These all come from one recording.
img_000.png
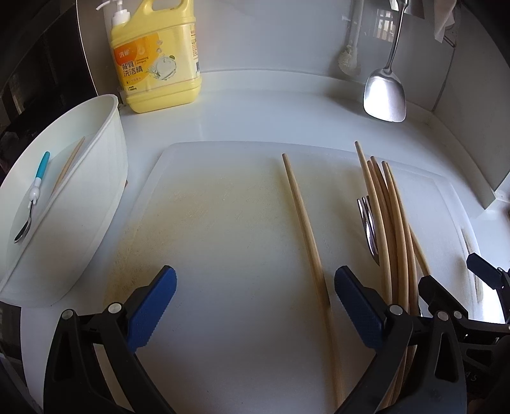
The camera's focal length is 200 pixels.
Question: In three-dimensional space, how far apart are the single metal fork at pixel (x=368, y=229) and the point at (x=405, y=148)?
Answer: 21.5 cm.

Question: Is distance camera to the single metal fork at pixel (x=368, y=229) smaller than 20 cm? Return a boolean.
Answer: True

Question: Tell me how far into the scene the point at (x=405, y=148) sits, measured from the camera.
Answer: 22.4 cm.

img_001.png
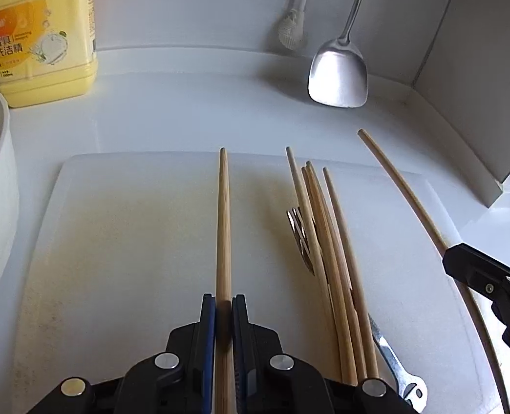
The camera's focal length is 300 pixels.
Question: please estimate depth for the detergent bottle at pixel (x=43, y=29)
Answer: 22.0 cm.

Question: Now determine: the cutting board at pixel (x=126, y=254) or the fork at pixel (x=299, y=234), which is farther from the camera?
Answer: The fork.

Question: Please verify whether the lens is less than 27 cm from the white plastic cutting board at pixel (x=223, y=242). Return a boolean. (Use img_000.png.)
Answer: True

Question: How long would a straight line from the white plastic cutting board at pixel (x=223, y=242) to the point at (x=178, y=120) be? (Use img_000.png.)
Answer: 21.1 cm.

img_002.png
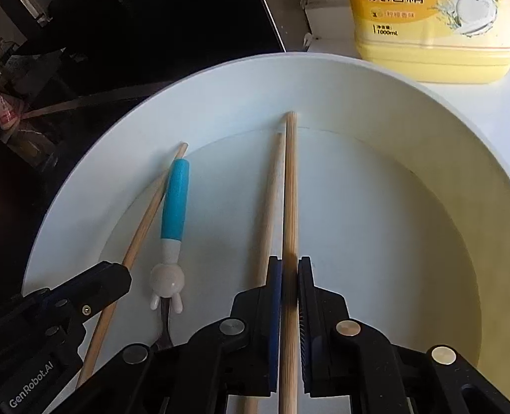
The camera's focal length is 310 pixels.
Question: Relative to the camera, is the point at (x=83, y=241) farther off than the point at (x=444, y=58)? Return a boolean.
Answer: True

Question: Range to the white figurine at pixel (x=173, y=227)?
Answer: 18.8 cm.

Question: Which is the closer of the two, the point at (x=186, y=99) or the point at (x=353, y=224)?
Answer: The point at (x=353, y=224).

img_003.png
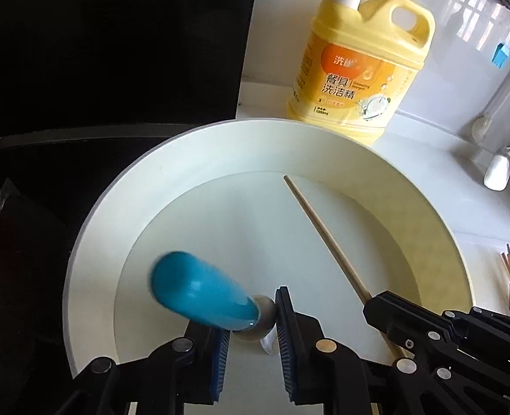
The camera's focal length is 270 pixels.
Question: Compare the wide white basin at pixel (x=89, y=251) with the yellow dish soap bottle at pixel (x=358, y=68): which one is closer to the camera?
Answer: The wide white basin.

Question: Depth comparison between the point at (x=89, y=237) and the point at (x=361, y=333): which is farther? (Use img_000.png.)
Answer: The point at (x=89, y=237).

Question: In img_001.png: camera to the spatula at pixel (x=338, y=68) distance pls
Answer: 36.3 cm.

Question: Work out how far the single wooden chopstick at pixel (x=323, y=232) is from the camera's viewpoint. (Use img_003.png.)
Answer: 21.7 cm.

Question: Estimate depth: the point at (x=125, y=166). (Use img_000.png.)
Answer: 16.5 cm.

